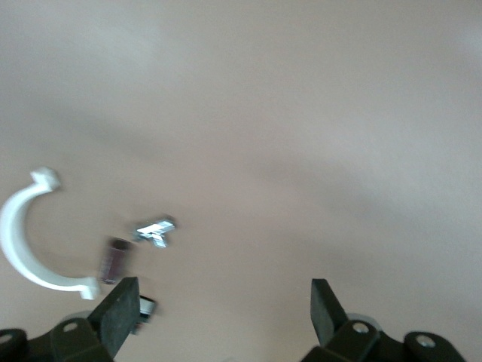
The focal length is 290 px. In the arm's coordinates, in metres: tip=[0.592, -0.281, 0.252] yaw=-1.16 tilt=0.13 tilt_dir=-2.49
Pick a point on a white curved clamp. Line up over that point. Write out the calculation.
White curved clamp: pixel (13, 236)
Where the gripper would land: (230, 190)
Error right in the picture ≈ -0.311 m
Error up in the picture ≈ -0.055 m
Picture right, in the arm's axes = (cos(yaw), sin(yaw)) = (cos(-1.16), sin(-1.16)) = (0.399, -0.917)
Picture up, in the arm's axes = (-sin(yaw), cos(yaw)) = (0.917, 0.399)
Move = error right × picture right + error up × picture up = -0.311 × (0.399, -0.917) + (-0.055) × (0.917, 0.399) = (-0.175, 0.263) m
Goal = tip + move = (0.592, -0.281) + (-0.175, 0.263) = (0.417, -0.018) m
Distance to move = √((-0.175)² + 0.263²) = 0.316 m
Lined up already (within 0.02 m)? 0.316 ≥ 0.02, so no
